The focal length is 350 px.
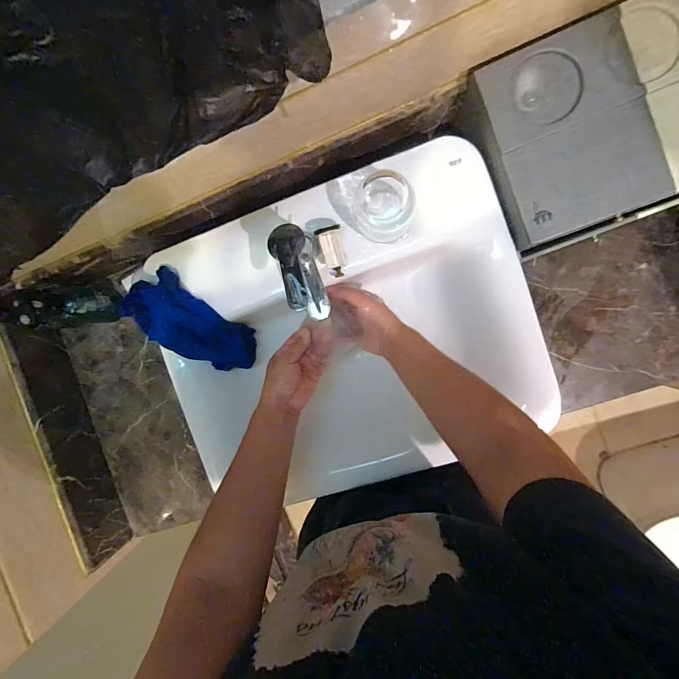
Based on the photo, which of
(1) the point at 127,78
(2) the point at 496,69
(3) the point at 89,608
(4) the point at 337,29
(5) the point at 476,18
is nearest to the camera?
(1) the point at 127,78

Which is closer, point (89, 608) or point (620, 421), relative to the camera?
point (89, 608)

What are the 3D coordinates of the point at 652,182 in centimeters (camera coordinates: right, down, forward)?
(36.9, -18.5, 41.1)

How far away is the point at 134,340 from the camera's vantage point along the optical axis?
66.6 cm

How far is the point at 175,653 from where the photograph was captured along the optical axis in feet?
0.961

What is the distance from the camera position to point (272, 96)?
0.286 m

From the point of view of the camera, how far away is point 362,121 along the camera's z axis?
46.9 centimetres

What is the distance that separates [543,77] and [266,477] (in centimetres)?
58.5

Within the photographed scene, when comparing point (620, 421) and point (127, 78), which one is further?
point (620, 421)

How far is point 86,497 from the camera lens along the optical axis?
626 millimetres

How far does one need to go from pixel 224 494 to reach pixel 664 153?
645 millimetres

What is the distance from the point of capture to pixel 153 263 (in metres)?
0.525

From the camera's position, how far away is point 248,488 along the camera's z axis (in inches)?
16.17

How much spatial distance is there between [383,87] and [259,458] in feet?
1.569

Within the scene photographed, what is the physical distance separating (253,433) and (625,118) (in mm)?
586

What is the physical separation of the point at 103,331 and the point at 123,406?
0.149m

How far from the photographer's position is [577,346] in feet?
1.832

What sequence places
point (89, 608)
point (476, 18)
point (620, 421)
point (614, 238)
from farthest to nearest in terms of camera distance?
point (620, 421), point (89, 608), point (614, 238), point (476, 18)

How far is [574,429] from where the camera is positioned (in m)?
1.220

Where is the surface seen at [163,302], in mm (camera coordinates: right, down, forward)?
(-245, -52, 482)

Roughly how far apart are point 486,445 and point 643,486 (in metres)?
1.183

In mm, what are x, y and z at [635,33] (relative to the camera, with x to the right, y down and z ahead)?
(341, -353, 402)
